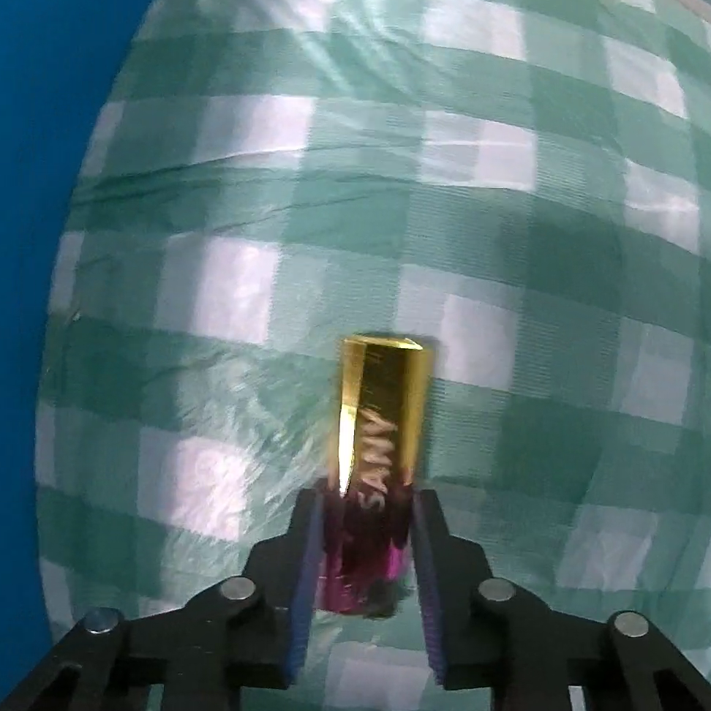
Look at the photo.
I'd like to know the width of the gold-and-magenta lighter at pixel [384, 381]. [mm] 22 mm
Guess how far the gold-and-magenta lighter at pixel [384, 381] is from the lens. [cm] 11.3 cm
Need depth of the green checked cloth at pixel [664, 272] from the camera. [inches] 4.8 in
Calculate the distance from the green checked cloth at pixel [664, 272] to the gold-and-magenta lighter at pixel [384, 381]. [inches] 4.0 in
